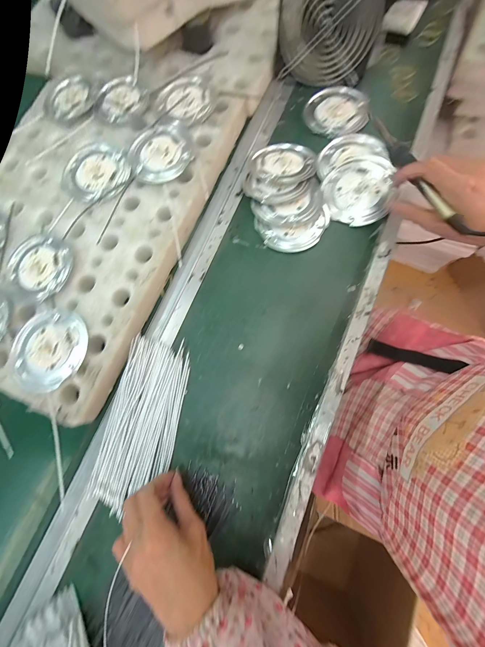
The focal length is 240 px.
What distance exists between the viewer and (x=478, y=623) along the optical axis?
0.463 ft

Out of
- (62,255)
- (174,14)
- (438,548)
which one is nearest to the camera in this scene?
(438,548)

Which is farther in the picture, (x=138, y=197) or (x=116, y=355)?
(x=138, y=197)

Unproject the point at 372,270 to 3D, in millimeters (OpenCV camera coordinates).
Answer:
(182, -74, 330)

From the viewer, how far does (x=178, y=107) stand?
38.7 cm

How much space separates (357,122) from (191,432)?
53.7 centimetres

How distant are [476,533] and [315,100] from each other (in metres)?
0.591

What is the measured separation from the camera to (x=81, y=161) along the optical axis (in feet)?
1.241

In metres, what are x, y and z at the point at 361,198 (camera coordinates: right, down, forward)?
(0.176, -0.185, 0.350)

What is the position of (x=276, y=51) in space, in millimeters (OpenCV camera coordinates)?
(57, -454, 394)

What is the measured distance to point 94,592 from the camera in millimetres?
282

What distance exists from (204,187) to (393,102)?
1.185ft

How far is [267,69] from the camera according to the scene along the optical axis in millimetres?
399

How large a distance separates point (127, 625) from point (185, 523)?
162mm

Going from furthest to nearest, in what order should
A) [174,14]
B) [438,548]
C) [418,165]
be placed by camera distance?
[174,14] > [418,165] > [438,548]

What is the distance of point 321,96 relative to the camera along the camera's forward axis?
0.412 m

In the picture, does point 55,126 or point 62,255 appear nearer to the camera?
point 62,255

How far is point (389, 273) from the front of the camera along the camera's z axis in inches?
44.96

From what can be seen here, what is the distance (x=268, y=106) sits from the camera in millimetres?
396

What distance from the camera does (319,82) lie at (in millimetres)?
415

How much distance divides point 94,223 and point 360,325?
0.413m

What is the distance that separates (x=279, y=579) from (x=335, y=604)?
880 mm
